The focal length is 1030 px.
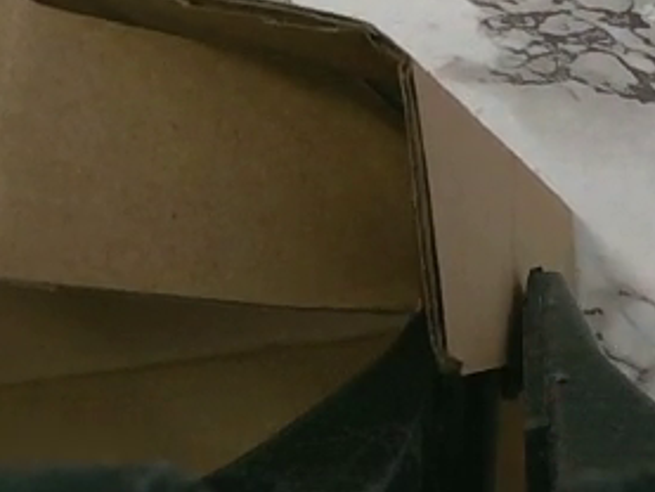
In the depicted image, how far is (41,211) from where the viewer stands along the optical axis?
0.324 feet

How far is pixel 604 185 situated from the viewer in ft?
0.689

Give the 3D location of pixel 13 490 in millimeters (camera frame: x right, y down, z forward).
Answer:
(-10, 8, 37)

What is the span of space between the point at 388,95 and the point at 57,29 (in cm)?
4.0

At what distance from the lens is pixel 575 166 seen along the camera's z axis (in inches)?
8.44

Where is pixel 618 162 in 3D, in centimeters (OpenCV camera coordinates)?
(6.1, -1.8, 21.0)

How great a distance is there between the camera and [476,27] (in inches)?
9.34

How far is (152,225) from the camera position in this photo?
0.103m

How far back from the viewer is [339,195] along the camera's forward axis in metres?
0.119

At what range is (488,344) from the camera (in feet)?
0.391

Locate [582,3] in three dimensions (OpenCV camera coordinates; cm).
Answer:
(5.8, -5.5, 22.6)

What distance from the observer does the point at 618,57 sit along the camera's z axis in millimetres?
218

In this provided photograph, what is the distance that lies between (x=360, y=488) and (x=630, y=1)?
17.6 centimetres

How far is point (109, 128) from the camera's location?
105 mm

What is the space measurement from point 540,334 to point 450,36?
0.458 feet

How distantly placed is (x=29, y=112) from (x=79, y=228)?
1.2 centimetres
